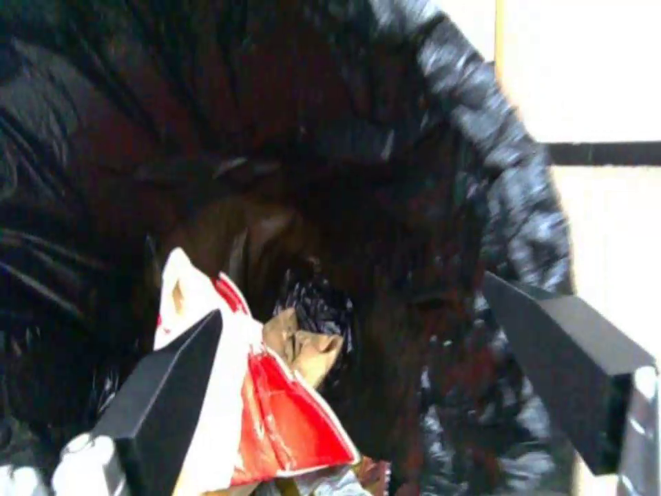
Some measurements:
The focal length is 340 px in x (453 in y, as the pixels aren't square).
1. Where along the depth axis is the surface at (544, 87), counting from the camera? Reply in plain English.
Roughly 77.8 cm.
